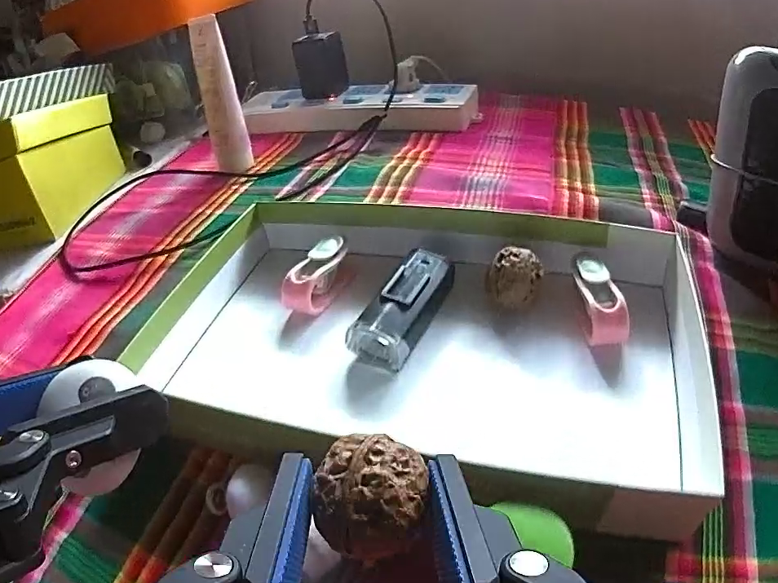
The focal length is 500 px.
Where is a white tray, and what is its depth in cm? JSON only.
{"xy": [609, 438], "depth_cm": 18.0}
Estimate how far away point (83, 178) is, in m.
0.432
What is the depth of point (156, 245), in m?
0.347
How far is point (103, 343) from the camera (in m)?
0.276
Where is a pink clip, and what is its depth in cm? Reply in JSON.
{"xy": [310, 287], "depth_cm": 24.6}
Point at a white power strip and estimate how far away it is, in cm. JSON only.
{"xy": [437, 107], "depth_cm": 40.5}
